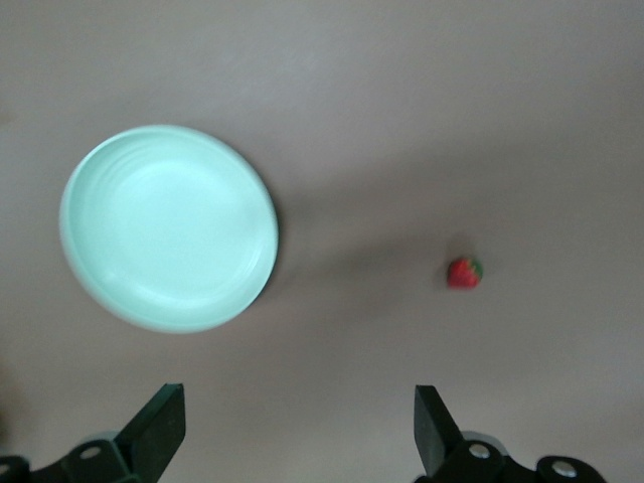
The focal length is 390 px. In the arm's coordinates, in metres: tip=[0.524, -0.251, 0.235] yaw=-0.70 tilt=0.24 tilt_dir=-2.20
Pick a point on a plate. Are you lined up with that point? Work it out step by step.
Plate: at (242, 201)
Spot straight below the gripper: (309, 230)
Error right in the picture ≈ -0.064 m
Error up in the picture ≈ 0.034 m
Picture right, in the arm's axes = (cos(yaw), sin(yaw)) = (cos(-0.70), sin(-0.70)) = (0.765, -0.644)
Picture up, in the arm's axes = (-sin(yaw), cos(yaw)) = (0.644, 0.765)
Move = error right × picture right + error up × picture up = -0.064 × (0.765, -0.644) + 0.034 × (0.644, 0.765) = (-0.027, 0.067) m
New position = tip + move = (0.524, -0.251) + (-0.027, 0.067) = (0.497, -0.184) m
Distance to move = √((-0.027)² + 0.067²) = 0.072 m
Lined up (within 0.02 m)? 0.072 ≥ 0.02, so no
